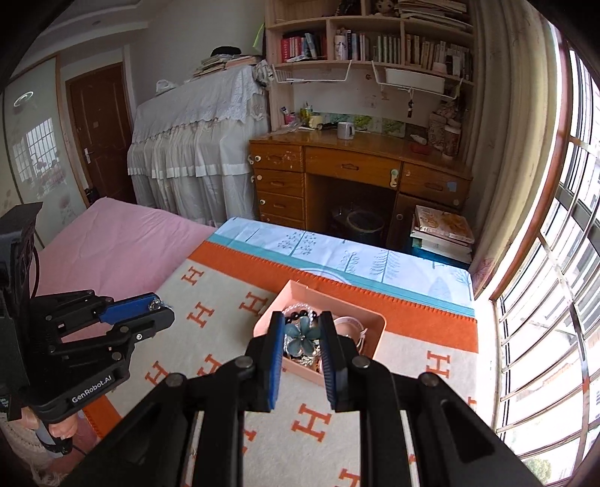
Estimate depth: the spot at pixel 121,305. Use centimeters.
14.4
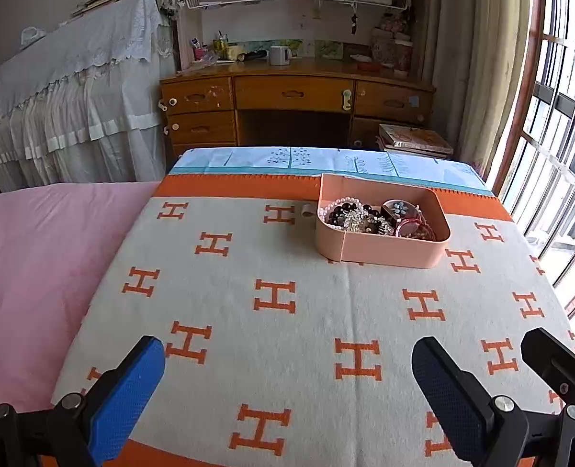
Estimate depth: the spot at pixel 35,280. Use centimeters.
50.0
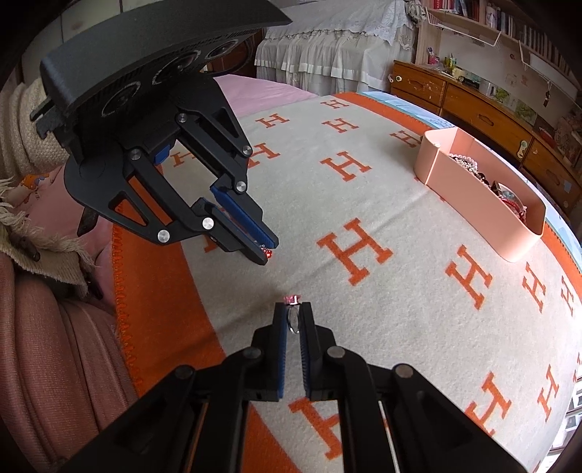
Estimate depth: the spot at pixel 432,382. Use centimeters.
10.3
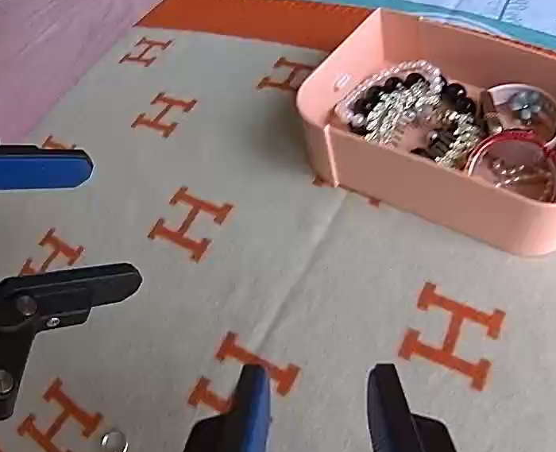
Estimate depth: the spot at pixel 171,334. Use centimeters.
26.3
